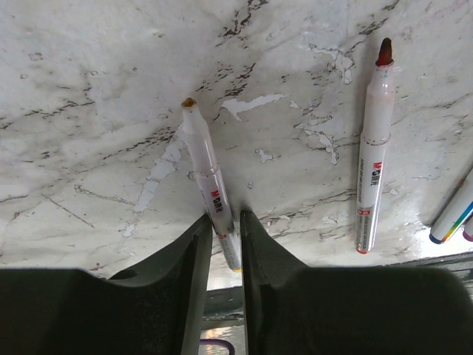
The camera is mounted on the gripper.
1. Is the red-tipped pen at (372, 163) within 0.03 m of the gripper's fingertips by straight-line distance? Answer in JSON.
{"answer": false}
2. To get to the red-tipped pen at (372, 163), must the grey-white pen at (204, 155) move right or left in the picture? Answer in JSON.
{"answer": "right"}
